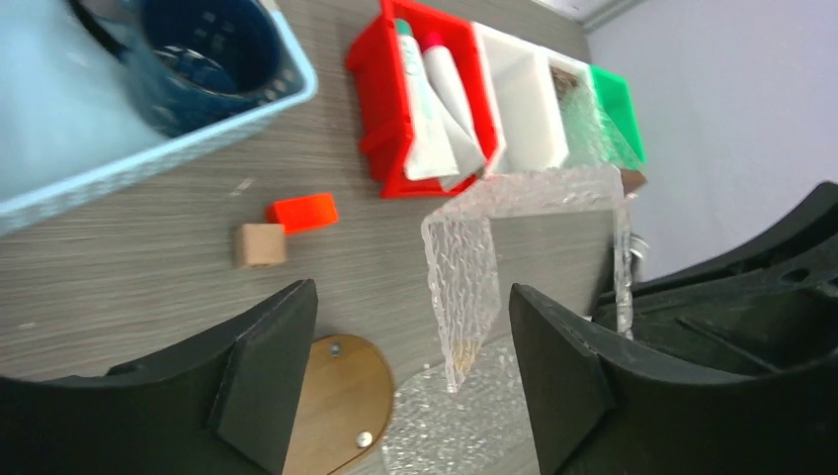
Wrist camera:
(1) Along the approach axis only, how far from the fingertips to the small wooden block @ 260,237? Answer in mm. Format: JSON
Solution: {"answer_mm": 123}
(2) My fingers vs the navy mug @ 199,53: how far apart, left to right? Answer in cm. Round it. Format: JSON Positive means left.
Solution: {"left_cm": 16}
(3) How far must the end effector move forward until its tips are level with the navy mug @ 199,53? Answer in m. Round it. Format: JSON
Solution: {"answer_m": 0.23}
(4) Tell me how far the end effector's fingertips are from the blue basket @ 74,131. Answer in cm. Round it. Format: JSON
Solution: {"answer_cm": 28}
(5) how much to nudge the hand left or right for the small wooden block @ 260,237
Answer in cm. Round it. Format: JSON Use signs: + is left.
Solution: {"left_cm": 11}
